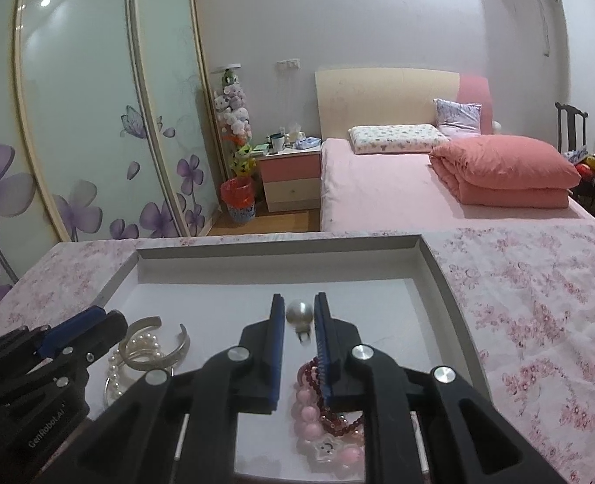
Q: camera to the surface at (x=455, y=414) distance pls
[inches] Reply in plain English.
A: The surface at (x=455, y=414) appears at a camera distance of 2 inches.
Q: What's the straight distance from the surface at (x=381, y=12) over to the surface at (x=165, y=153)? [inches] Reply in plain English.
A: Measured point to point, the surface at (x=381, y=12) and the surface at (x=165, y=153) are 75 inches apart.
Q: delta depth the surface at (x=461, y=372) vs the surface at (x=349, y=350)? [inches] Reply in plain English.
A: The distance from the camera to the surface at (x=461, y=372) exceeds that to the surface at (x=349, y=350) by 2 inches.
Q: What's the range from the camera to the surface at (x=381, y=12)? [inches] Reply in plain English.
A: The distance from the camera to the surface at (x=381, y=12) is 56 inches.
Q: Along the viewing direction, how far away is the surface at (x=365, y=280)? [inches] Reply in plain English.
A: Along the camera's viewing axis, the surface at (x=365, y=280) is 10 inches out.
